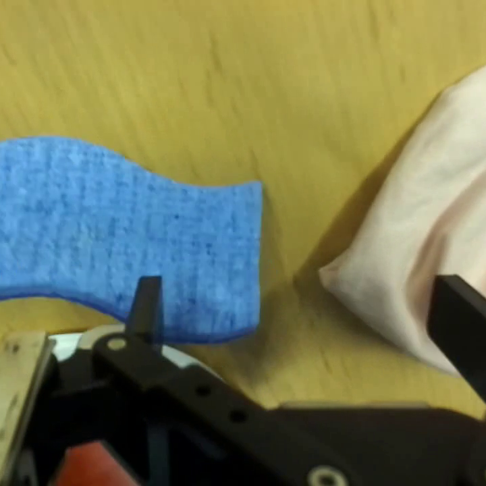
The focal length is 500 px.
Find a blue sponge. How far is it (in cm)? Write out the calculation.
Position in the image: (90, 225)
Opposite edges: (109, 313), (136, 165)
Span in the image = sqrt((136 - 109)^2 + (313 - 165)^2) = 150 px
Actual span ≈ 6.1 cm
Depth = focal length * actual span / span in the image = 500 * 6.1 / 150 = 20.3 cm
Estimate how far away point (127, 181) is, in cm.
19.8
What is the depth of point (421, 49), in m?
0.193
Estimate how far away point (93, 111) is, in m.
0.197
